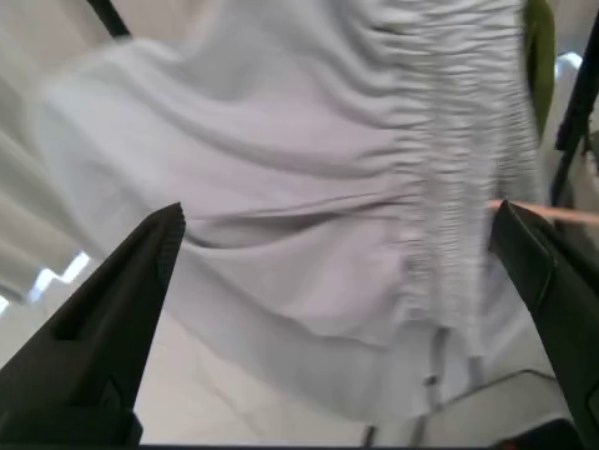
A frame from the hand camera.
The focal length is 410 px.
how far apart pixel (15, 90) and pixel (44, 61)
(in metres) Answer: Approximately 0.141 m.
Could you work out the distance between pixel (261, 428) and pixel (70, 20) in metres? Answer: Approximately 1.233 m.
Depth estimate for pixel (44, 61), please. (in metres) Answer: Approximately 1.124 m.
Please report the distance between the lens and pixel (261, 428). (in metres) Answer: Approximately 1.158 m.
What is the true 3D distance from pixel (260, 429) to pixel (24, 244) in metres? Answer: Approximately 1.154 m.
